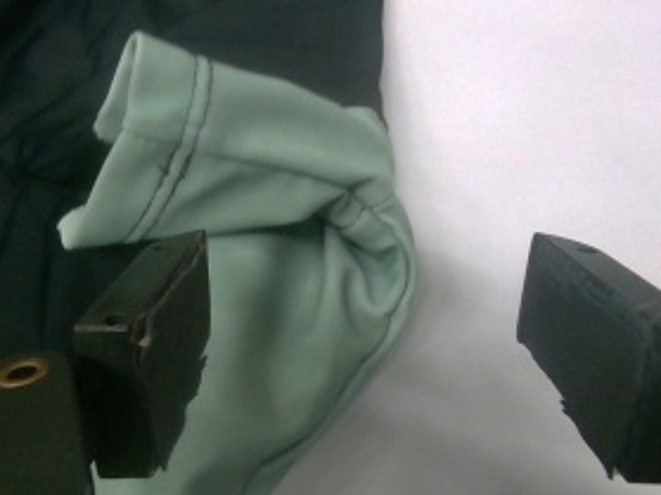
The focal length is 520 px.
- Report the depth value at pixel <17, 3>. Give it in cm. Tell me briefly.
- Roughly 21.5 cm.
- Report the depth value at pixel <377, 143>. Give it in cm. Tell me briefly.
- Roughly 13.6 cm.
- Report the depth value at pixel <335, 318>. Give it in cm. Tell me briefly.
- Roughly 13.0 cm.
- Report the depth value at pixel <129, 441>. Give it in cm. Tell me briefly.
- Roughly 7.0 cm.
